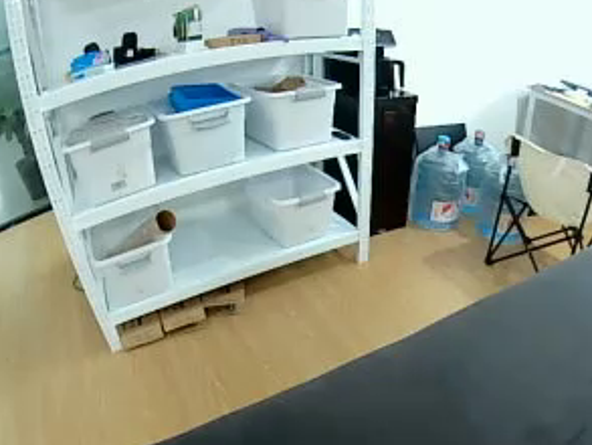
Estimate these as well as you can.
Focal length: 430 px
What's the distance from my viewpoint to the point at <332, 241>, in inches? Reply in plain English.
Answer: From the lens, the point at <332, 241> is about 69.6 in away.
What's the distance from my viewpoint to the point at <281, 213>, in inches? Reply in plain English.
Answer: From the lens, the point at <281, 213> is about 64.4 in away.
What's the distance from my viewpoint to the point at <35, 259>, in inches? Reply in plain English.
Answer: From the lens, the point at <35, 259> is about 83.0 in away.
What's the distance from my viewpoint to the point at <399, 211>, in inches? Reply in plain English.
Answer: From the lens, the point at <399, 211> is about 81.3 in away.
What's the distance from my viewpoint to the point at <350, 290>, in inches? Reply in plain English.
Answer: From the lens, the point at <350, 290> is about 66.7 in away.
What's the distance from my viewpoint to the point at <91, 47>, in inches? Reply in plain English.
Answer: From the lens, the point at <91, 47> is about 52.3 in away.
